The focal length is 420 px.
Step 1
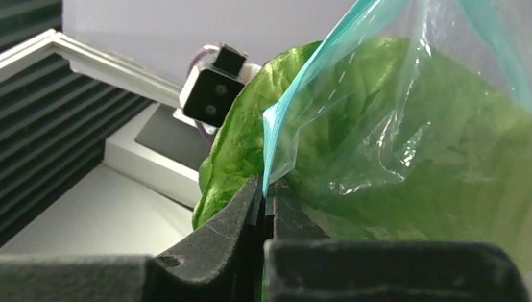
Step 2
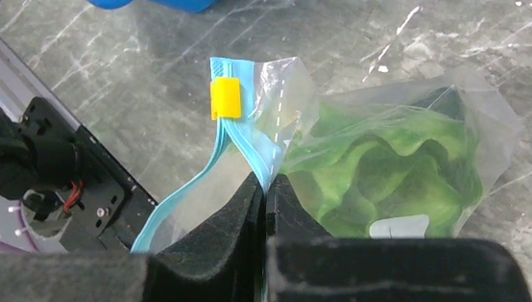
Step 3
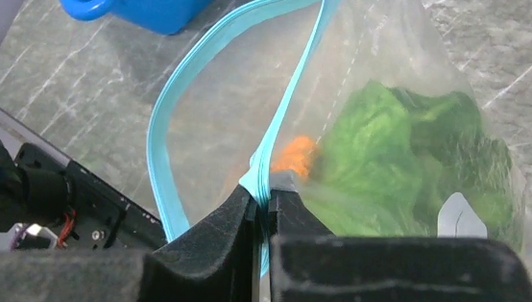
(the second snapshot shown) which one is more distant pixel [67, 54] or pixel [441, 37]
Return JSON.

{"answer": "pixel [67, 54]"}

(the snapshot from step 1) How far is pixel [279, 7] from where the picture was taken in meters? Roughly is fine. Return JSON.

{"answer_m": 0.7}

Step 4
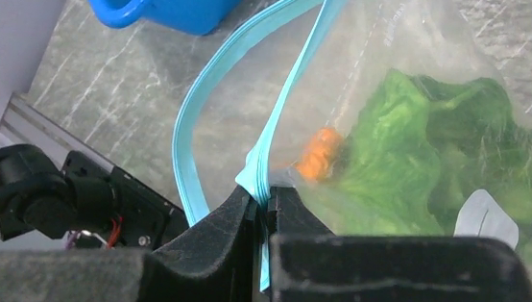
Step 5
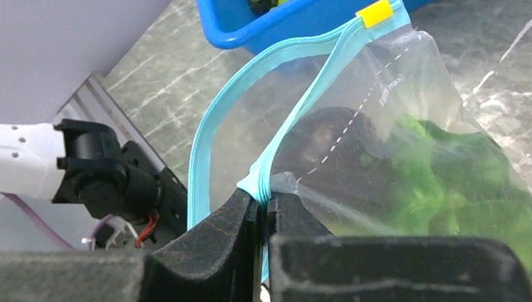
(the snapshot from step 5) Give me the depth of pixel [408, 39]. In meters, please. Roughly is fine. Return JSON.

{"answer_m": 0.2}

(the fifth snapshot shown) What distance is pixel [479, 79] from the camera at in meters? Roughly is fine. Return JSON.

{"answer_m": 0.4}

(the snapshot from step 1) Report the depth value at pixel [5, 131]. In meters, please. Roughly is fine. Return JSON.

{"answer_m": 2.6}

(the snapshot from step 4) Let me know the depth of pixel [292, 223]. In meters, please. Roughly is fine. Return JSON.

{"answer_m": 0.1}

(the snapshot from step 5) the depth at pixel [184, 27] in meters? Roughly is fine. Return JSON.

{"answer_m": 0.7}

